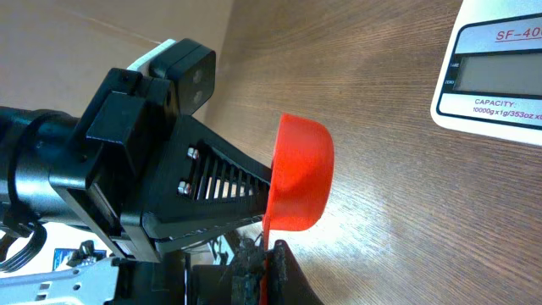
To reach the grey display from the image centre, should the gripper move towards or away from the image's left edge? away from
From the viewpoint of someone looking out from the camera, is the grey display on their right or left? right
